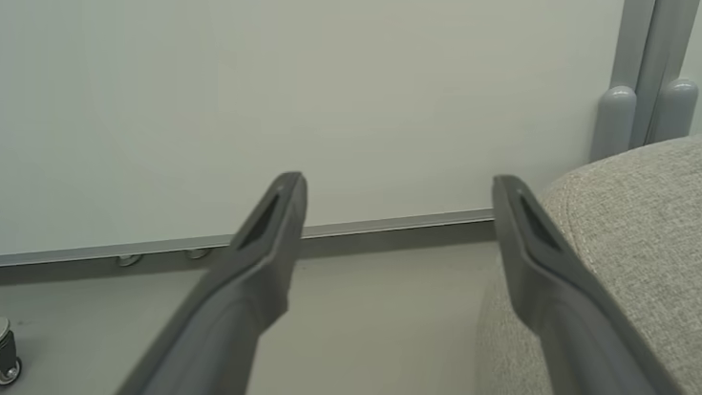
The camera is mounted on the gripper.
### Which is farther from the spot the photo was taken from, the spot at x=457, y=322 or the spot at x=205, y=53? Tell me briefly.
That's the spot at x=457, y=322.

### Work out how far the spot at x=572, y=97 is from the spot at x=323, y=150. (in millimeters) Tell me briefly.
About 281 millimeters, straight-line.

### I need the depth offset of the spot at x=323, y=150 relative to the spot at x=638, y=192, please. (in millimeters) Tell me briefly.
Roughly 322 millimeters farther from the camera.

